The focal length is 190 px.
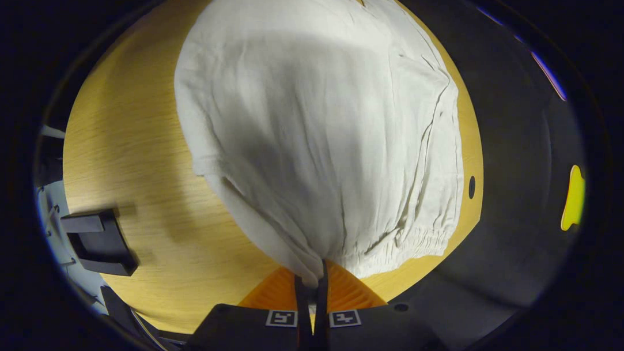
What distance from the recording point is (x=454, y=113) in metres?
0.242

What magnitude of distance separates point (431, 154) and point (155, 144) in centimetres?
28.1

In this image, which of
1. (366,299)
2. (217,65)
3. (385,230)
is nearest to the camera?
(366,299)

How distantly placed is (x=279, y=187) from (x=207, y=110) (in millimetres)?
78

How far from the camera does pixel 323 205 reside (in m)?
0.136

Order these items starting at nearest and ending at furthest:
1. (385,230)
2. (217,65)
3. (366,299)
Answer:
(366,299) → (217,65) → (385,230)

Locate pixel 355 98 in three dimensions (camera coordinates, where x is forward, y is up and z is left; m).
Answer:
(0.150, 0.079, -0.039)

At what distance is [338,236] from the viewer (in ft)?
0.466

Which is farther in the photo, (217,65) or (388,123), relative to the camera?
(388,123)

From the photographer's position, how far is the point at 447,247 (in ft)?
0.862

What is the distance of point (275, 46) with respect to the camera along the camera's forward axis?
0.391 feet

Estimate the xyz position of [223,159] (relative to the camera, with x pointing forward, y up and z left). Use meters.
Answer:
(0.106, 0.012, 0.055)

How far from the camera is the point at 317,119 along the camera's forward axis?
13.5 centimetres

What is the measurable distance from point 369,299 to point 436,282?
58.3 centimetres

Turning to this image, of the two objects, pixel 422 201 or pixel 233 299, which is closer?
pixel 233 299

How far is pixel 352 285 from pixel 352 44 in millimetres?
246

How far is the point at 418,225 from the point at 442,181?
0.278 feet

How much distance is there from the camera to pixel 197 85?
0.311 feet

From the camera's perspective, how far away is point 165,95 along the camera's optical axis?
0.301 feet

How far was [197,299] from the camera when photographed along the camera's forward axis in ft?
0.320

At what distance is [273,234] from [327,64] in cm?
16.7

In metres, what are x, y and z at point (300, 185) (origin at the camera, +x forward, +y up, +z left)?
(0.129, -0.008, 0.008)
